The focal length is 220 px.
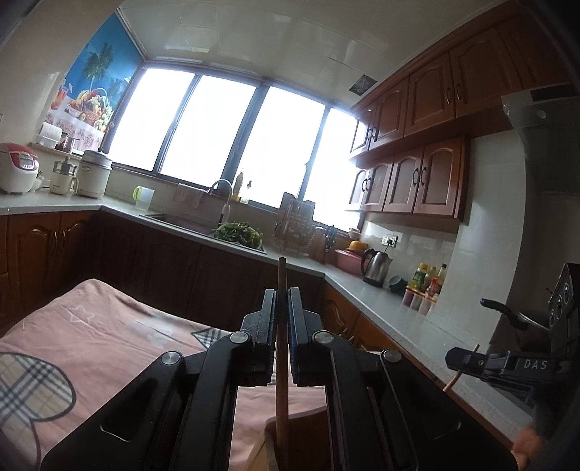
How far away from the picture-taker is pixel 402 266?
1.359 m

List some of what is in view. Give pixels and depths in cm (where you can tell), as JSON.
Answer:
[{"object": "pink-clothed bench", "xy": [108, 326], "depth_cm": 28.4}, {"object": "wooden holder", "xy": [268, 434]}, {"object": "upright brown wooden chopstick", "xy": [281, 275]}]

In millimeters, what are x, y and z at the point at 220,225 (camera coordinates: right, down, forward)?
(-409, -89, 1542)

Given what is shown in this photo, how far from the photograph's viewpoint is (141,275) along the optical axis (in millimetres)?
1118

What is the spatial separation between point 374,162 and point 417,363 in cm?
147.9

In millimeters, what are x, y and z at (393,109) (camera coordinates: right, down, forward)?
(780, -879, 1201)

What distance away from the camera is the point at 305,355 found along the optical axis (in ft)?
0.248

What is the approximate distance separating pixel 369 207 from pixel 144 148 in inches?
79.60

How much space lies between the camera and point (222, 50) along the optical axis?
141.9cm

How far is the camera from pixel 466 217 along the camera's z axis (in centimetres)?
71.7

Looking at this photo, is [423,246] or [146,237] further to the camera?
[423,246]

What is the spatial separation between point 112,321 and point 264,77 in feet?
7.389

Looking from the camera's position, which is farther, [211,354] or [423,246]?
[423,246]

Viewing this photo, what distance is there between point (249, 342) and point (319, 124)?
223.3 cm

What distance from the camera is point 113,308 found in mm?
340

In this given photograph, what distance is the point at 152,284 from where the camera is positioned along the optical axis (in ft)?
3.726

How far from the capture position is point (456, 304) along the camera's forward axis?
66.0cm

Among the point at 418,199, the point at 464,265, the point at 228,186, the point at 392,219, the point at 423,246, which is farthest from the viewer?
the point at 228,186
